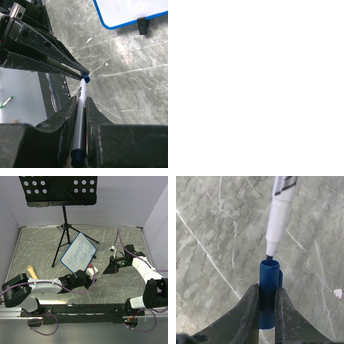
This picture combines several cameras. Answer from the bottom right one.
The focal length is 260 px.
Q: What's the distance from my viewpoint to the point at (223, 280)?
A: Around 23.6cm
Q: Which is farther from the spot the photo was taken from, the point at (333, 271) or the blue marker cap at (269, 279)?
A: The point at (333, 271)
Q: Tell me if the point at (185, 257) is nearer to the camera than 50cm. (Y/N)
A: Y
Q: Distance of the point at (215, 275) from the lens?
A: Around 23.7cm
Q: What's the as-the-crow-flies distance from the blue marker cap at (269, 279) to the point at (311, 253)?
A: Around 11.7cm
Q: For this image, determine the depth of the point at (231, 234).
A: Around 24.6cm
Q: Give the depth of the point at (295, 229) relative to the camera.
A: Around 25.0cm
